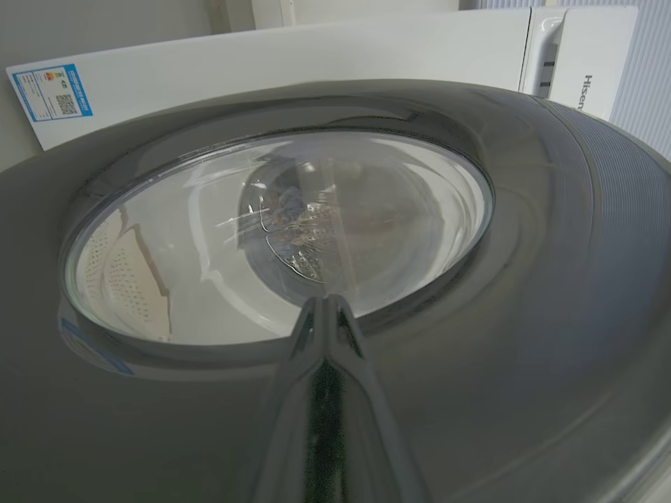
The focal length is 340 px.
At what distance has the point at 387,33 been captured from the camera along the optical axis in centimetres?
36.1

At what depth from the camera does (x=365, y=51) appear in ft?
1.225

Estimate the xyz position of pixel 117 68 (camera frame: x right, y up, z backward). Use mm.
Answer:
(-283, 238, -426)

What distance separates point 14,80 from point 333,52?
462 millimetres

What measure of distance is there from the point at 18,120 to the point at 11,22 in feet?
0.445

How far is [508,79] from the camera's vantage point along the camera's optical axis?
36.7 cm

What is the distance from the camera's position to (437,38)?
357 millimetres

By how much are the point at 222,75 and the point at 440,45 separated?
0.259 m

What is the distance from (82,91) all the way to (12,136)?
13.0 cm

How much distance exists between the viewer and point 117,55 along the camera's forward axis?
1.367ft

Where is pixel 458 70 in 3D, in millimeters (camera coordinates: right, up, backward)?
(136, 201, -369)

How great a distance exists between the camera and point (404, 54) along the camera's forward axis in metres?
0.369

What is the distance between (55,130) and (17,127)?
0.049 meters

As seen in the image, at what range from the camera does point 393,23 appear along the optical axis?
0.355 meters

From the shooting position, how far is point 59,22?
1.462ft

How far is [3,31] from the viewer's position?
0.436 m

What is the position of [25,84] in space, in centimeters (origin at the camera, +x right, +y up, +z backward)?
(-43.9, 23.7, -45.6)
